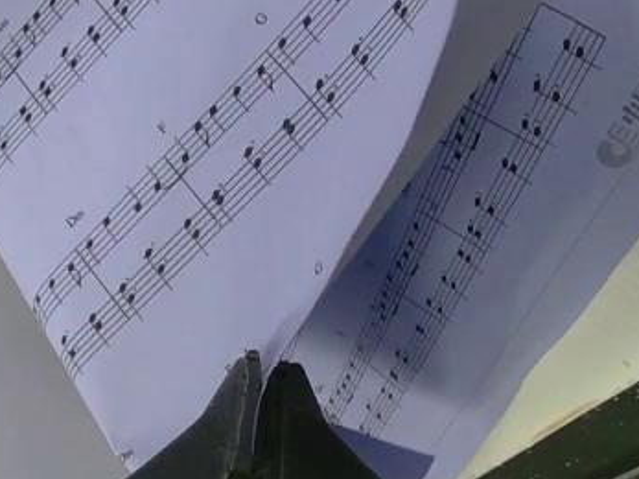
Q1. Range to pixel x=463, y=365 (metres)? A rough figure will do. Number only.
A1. 0.21

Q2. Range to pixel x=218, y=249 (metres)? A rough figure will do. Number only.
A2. 0.17

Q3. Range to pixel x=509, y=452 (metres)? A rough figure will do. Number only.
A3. 0.24

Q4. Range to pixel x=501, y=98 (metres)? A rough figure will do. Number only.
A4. 0.17

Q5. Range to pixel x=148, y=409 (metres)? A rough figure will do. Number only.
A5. 0.17

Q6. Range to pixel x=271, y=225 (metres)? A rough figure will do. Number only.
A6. 0.17

